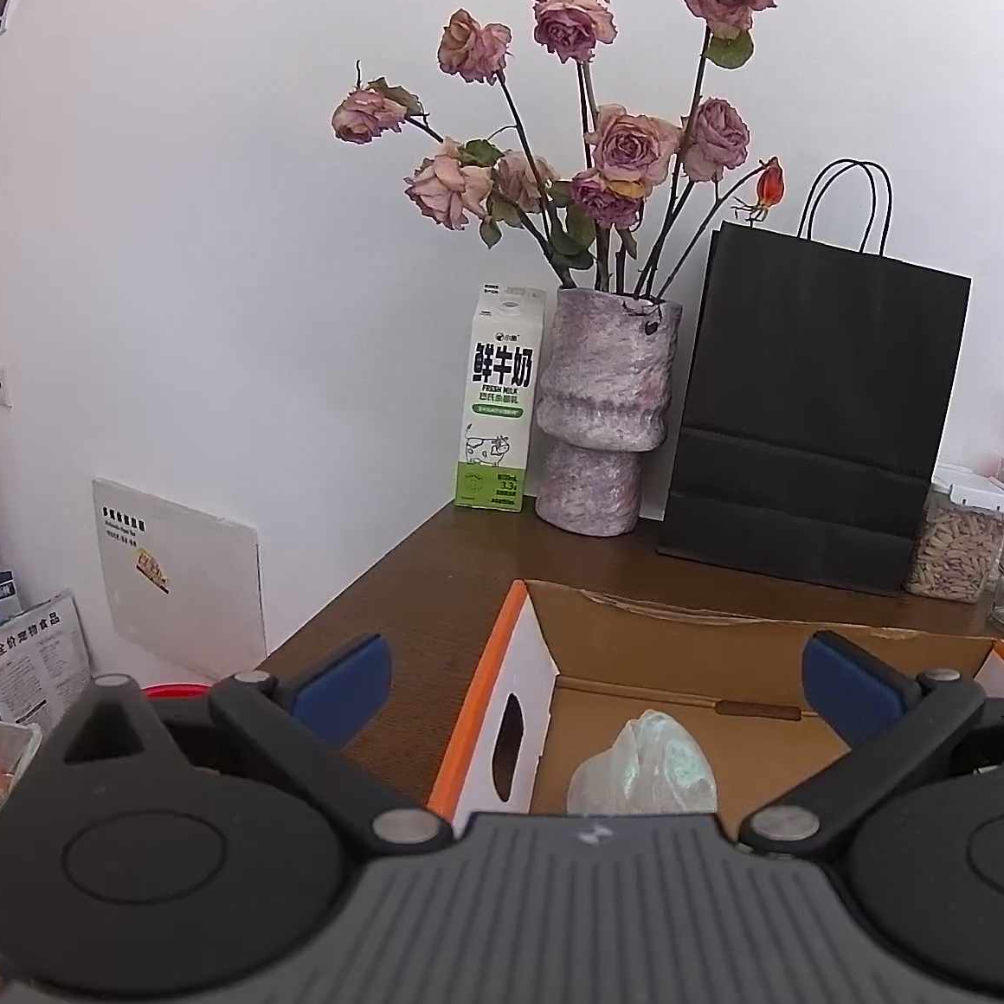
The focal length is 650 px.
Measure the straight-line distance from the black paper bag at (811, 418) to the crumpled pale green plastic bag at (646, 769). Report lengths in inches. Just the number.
16.6

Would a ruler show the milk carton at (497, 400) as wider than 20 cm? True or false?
false

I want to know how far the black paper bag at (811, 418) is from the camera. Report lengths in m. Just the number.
0.592

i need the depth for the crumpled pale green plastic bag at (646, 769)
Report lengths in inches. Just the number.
10.2

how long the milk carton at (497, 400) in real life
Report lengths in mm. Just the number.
233

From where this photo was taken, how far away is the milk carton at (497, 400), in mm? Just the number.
653

